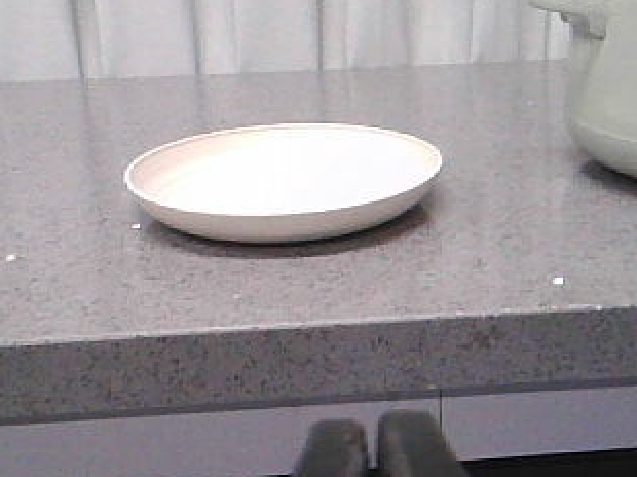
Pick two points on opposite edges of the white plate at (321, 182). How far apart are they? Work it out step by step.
True size ~ 18.3 cm
Endpoints: (126, 182), (432, 182)
Apparent size = 432 - 126 = 306 px
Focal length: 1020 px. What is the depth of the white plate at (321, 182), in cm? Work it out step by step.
Depth = focal length * true size / apparent size = 1020 * 18.3 / 306 = 61.0 cm
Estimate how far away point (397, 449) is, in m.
0.107
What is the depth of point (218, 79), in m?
1.050
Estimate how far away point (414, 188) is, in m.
0.585
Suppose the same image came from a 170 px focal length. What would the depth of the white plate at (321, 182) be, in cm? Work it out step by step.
Depth = focal length * true size / apparent size = 170 * 18.3 / 306 = 10.2 cm
